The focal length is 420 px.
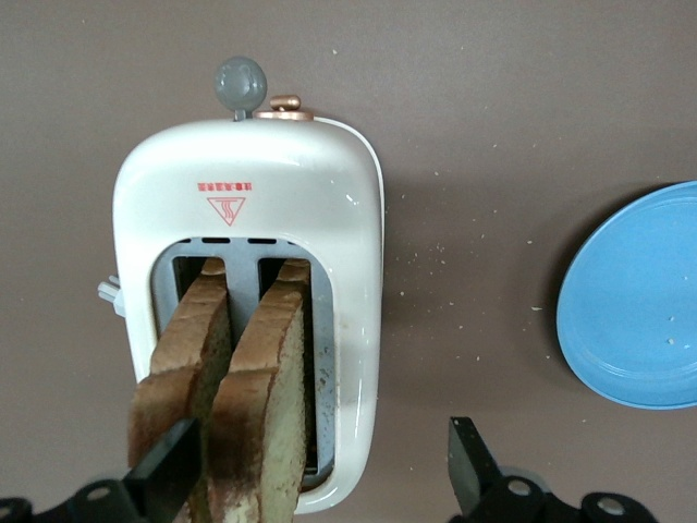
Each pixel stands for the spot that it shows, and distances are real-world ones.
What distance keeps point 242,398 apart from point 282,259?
8.8 cm

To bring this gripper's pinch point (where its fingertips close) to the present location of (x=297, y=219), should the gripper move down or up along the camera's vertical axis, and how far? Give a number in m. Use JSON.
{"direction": "up", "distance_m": 0.083}

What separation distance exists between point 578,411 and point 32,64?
1.812 ft

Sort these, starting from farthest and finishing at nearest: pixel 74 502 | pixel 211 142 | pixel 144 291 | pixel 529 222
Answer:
pixel 529 222, pixel 144 291, pixel 211 142, pixel 74 502

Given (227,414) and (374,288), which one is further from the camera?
(374,288)

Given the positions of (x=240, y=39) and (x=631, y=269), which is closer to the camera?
(x=240, y=39)

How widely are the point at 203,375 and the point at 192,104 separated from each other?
9.55 inches

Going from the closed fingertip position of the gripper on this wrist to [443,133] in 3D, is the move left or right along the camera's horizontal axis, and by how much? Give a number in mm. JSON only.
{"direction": "right", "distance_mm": 81}

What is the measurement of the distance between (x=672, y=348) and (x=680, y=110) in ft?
0.652

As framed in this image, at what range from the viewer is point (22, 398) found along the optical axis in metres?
0.423

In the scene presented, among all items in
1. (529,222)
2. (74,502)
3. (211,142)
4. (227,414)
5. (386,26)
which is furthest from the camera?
(529,222)

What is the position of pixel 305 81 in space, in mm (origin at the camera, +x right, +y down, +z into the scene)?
(-35, -140, 319)

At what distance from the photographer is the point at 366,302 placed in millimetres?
202

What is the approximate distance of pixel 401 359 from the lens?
390 millimetres

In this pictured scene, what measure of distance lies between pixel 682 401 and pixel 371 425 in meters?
0.307

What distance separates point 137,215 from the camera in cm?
19.0

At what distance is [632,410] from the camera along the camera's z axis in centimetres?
39.5

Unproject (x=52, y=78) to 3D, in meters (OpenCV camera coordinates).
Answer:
(-0.233, -0.146, 0.326)

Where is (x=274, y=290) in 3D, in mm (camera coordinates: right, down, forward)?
(-38, 12, 205)

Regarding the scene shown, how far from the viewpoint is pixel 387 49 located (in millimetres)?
309

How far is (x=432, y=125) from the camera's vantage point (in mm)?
324

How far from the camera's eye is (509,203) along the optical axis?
0.340 meters

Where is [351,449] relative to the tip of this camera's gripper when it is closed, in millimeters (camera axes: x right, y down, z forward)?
(10, 37, 64)

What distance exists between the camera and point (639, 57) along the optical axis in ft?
0.993

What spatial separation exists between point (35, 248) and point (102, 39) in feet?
0.622

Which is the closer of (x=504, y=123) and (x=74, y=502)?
(x=74, y=502)

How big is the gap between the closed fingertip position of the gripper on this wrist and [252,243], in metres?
0.087
